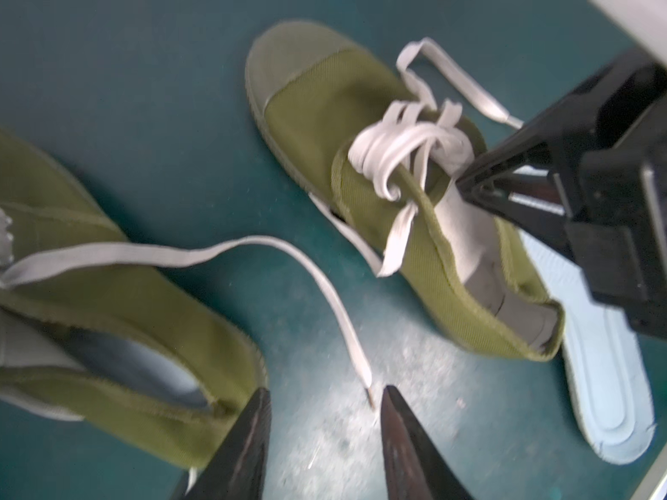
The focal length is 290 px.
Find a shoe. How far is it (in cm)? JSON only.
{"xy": [343, 121], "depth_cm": 17.5}
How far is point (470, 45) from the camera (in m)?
0.244
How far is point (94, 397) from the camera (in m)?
0.141
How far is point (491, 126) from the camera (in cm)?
24.0
